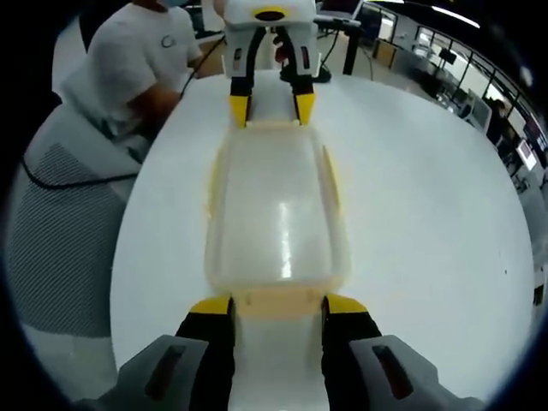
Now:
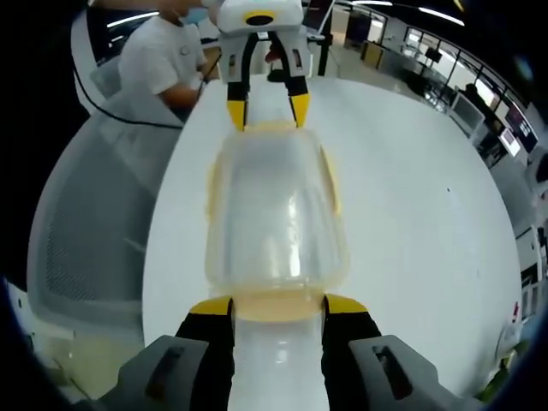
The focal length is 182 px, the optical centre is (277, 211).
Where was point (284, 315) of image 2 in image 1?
moved
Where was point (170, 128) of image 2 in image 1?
[114, 181]
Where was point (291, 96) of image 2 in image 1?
moved
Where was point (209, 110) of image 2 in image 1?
[178, 137]
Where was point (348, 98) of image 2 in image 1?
[403, 118]
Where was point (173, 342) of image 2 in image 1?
on the gripper
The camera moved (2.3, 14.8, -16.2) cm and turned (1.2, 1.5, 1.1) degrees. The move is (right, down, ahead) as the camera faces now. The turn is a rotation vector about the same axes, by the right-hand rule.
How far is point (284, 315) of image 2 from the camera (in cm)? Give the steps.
Match in image 1: it moved, so can't triangulate
Estimated depth: about 11.0 cm
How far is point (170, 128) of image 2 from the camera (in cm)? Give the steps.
Match in image 1: (114, 181)
Lens distortion: too large to triangulate
Estimated depth: about 31.3 cm
